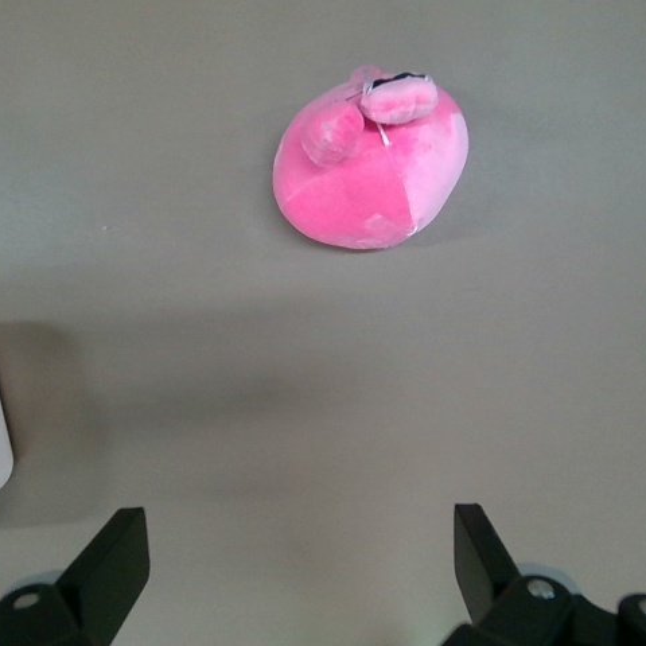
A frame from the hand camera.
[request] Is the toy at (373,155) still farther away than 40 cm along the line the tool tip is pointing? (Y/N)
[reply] N.
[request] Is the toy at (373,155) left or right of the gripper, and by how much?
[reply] 4.4 cm right.
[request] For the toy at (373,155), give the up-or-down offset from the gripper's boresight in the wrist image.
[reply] 16.6 cm up.
